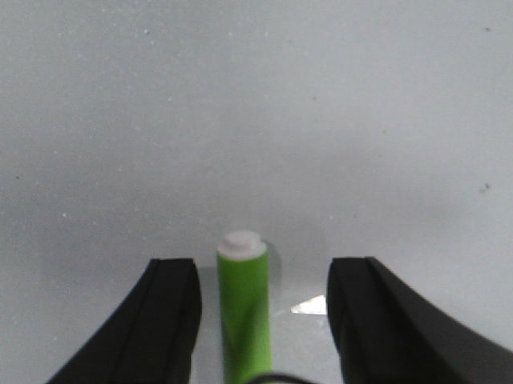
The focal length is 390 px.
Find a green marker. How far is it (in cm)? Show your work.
Pixel: (243, 258)
Edges: (220, 307), (267, 306)
Apparent size = sqrt((267 - 220)^2 + (307 - 306)^2) = 47 px
Real size ≈ 1.5 cm
Depth = focal length * real size / apparent size = 390 * 1.5 / 47 = 12.4 cm
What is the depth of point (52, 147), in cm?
12.7
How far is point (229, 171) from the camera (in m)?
0.128
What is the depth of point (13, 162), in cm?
12.8
